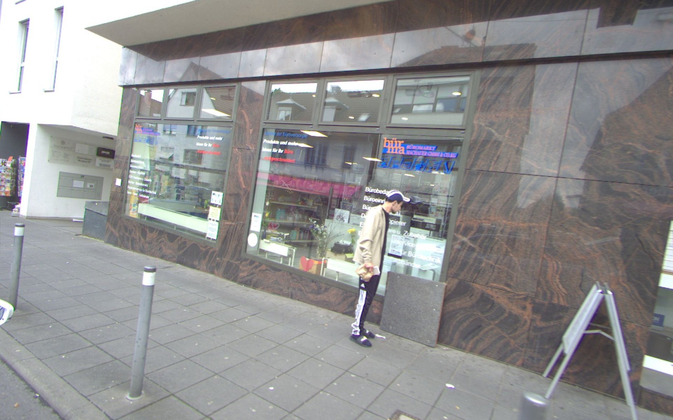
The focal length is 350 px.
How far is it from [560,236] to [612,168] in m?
0.74

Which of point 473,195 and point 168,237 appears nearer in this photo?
point 473,195

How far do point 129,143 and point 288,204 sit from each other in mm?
3904

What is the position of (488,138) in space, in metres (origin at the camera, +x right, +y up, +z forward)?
(1.66, 0.86, 3.81)

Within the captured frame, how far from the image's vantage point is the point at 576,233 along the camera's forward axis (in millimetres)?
3364

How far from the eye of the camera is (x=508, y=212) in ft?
12.1

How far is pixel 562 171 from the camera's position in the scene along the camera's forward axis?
11.3ft

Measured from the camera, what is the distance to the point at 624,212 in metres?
3.16

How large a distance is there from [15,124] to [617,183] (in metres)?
17.0

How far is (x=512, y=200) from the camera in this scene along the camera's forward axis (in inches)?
145

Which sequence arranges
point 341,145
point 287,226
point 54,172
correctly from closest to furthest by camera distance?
point 287,226 < point 341,145 < point 54,172

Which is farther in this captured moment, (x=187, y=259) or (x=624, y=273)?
(x=187, y=259)

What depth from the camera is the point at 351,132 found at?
15.6 feet

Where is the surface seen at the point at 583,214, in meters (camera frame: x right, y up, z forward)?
(2.37, 0.05, 3.35)

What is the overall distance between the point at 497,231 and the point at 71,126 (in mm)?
11181

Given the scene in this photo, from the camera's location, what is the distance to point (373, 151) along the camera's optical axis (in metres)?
10.7

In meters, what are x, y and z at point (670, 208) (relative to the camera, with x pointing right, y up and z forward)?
(2.89, 0.09, 3.01)

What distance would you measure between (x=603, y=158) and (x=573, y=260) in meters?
0.96

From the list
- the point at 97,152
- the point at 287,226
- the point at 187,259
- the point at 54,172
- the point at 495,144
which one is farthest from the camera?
the point at 97,152

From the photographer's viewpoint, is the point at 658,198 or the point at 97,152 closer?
the point at 658,198

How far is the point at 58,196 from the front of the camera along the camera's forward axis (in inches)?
452

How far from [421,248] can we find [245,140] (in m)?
3.35

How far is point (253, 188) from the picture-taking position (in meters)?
5.59
